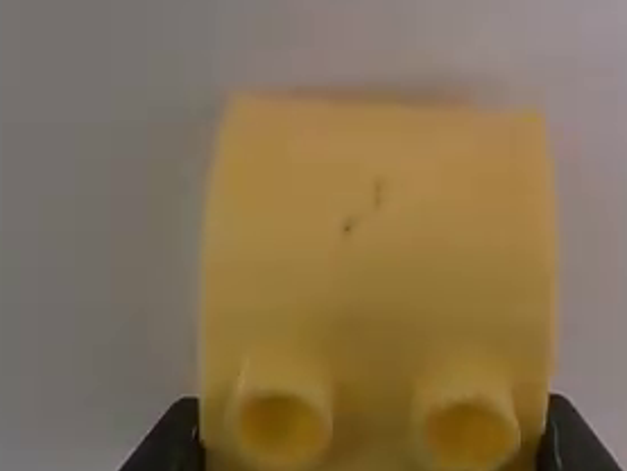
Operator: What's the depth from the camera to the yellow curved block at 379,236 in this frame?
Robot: It's roughly 82 mm from the lens.
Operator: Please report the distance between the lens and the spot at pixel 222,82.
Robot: About 92 mm from the camera.
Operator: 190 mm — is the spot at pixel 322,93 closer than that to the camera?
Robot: yes
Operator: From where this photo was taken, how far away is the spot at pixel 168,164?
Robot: That's 95 mm.
